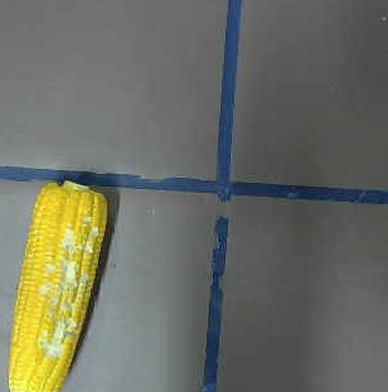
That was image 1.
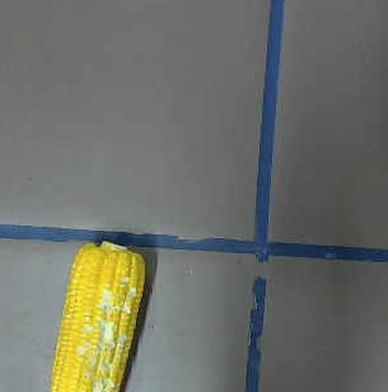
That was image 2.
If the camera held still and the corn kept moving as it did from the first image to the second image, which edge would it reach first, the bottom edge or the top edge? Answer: the bottom edge
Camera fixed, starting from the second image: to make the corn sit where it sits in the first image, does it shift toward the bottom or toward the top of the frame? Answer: toward the top
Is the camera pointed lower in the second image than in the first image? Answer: no
